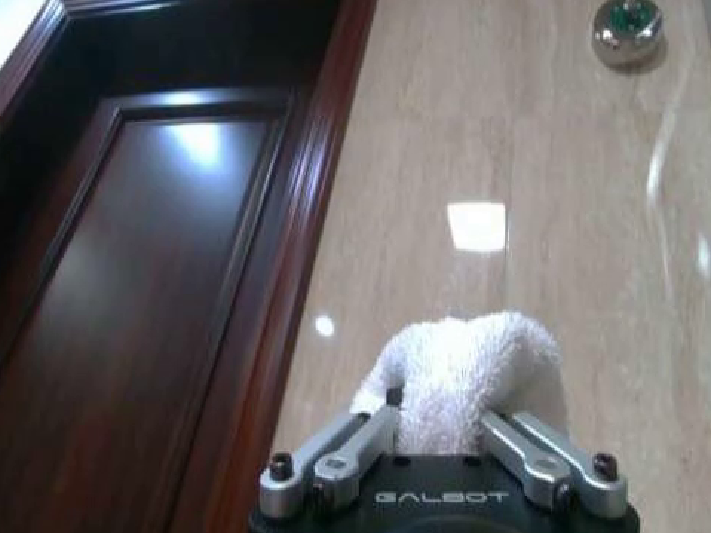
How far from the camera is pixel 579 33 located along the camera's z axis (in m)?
0.652

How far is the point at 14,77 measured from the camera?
3.324 feet

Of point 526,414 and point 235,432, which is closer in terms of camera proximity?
point 526,414

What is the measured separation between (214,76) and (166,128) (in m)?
0.126

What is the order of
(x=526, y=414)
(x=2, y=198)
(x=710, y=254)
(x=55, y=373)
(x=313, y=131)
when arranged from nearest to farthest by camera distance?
(x=526, y=414), (x=710, y=254), (x=313, y=131), (x=55, y=373), (x=2, y=198)

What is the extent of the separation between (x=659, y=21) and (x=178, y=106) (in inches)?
34.71

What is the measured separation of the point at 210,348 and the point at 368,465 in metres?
0.641

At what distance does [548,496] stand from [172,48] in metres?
1.114

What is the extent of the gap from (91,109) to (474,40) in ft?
2.823

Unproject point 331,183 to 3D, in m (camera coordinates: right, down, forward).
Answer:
(-0.031, -0.088, 0.678)

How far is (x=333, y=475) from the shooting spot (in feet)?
0.454

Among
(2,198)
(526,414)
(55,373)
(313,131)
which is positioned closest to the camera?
(526,414)

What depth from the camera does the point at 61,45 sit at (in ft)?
3.483

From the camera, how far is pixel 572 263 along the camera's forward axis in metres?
0.517

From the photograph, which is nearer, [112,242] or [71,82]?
[112,242]

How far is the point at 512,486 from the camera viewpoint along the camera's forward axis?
140 millimetres

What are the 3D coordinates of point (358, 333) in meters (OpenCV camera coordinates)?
(0.005, 0.058, 0.572)

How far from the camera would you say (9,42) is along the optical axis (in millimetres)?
1140

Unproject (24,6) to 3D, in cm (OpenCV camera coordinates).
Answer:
(-77.1, -45.8, 119.4)

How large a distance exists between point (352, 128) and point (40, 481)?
595 millimetres

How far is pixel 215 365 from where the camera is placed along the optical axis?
0.735 meters

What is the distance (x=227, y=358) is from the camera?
0.732 meters

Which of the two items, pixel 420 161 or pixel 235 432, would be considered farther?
pixel 420 161
